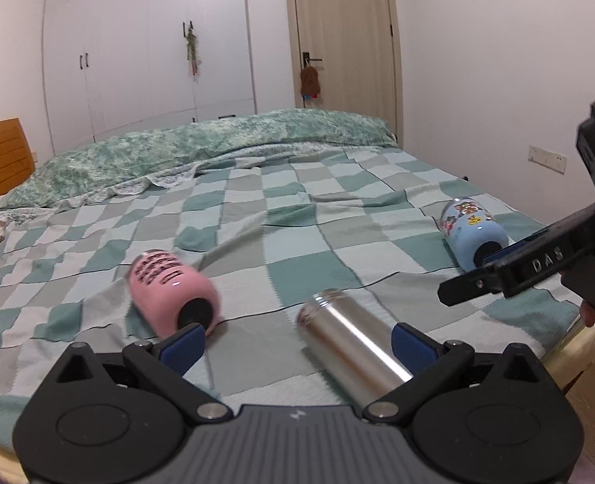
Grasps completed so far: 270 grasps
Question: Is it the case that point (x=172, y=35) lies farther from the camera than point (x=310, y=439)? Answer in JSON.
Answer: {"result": true}

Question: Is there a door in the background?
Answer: Yes, there is a wooden door at the back of the room.

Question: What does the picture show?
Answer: A black gripper is over a bed with a checked cover, where a pink, a silver and a light blue cylindrical container are lying.

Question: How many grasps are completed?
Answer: 270 grasps

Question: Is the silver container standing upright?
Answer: No, it's lying down.

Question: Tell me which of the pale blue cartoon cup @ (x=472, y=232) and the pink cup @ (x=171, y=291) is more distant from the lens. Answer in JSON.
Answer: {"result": "pale blue cartoon cup"}

